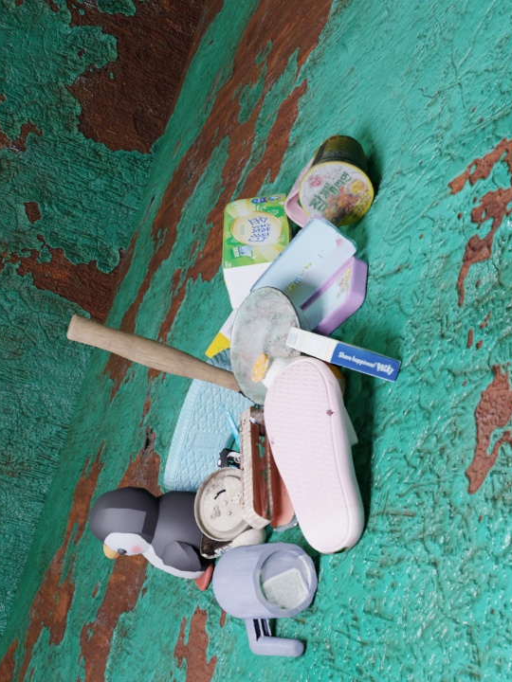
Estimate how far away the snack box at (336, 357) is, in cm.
98.2
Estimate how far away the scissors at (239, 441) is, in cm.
116.0
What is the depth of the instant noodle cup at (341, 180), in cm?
118.4
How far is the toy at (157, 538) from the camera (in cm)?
125.5
